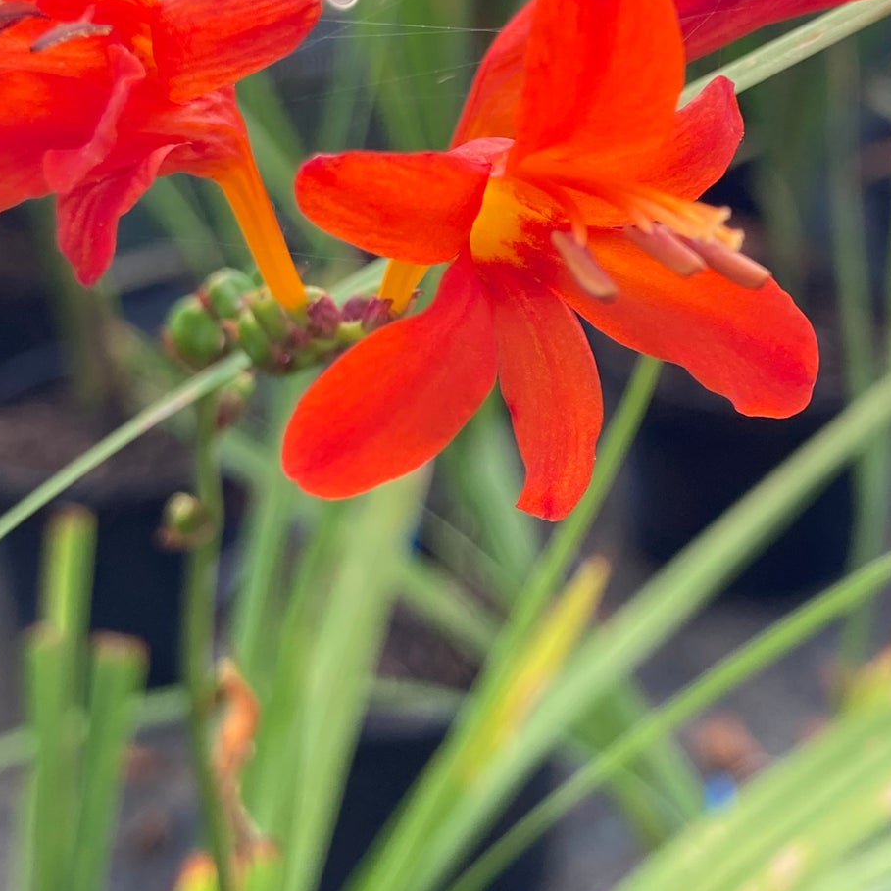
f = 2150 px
Operator: what is distance of the flower stem at <210, 784> to the camera
(Unit: metres) A rough figure will do. Digits only.
Robot: 0.29
Operator: what is distance of the spot at pixel <644, 101> to the camera
(Unit: metres) A rough figure will do. Digits only.
Robot: 0.22
Operator: what is distance of the crocosmia flower at <550, 253> to the camera
(Unit: metres) A rough figure will do. Digits only.
Robot: 0.24
Operator: what is distance of the spot at pixel <608, 68> to the camera
(Unit: metres) A rough figure will do. Digits only.
Robot: 0.22
Operator: what is distance of the spot at pixel <557, 153> to the camera
(Unit: metres) A rough figure will do. Digits only.
Robot: 0.23
Operator: what is distance of the spot at pixel <148, 25> to the camera
(Unit: metres) A rough figure will do. Digits only.
Robot: 0.24
Operator: How far is the flower stem at <210, 784> away from the crocosmia flower at <550, 253>, in metres? A rough figure will do. Digits only.
Robot: 0.10
